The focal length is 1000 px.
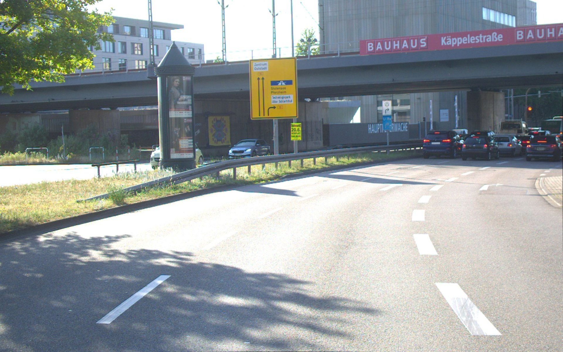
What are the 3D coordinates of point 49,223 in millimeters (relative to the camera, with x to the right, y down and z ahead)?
(-4068, 899, 17743)

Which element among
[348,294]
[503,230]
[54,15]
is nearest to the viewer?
[348,294]

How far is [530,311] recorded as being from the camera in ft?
32.1

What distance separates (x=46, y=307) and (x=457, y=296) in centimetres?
428

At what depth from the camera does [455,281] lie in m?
12.0

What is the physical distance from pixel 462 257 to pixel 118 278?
5.27 meters

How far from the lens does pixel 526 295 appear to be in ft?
35.6

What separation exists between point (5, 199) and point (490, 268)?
15.2 m

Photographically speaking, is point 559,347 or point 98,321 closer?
point 559,347

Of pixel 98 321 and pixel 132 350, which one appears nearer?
pixel 132 350

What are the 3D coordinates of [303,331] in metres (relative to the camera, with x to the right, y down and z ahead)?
(0.21, 1.36, 8.68)

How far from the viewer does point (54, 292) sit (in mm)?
10745

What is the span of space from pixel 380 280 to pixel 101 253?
174 inches

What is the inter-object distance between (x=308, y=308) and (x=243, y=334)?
1580 mm

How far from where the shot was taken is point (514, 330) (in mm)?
8790

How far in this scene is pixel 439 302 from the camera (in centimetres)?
1036

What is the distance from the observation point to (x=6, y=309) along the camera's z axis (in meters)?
9.53

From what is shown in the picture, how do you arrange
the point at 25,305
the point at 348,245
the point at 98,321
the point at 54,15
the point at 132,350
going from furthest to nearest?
the point at 54,15 → the point at 348,245 → the point at 25,305 → the point at 98,321 → the point at 132,350

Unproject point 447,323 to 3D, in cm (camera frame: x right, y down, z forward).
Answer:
(154, 137, 919)

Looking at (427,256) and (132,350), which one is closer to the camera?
(132,350)

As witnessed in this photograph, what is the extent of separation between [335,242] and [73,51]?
7540mm

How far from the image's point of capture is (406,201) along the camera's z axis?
27323mm

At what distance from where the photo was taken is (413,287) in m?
11.5
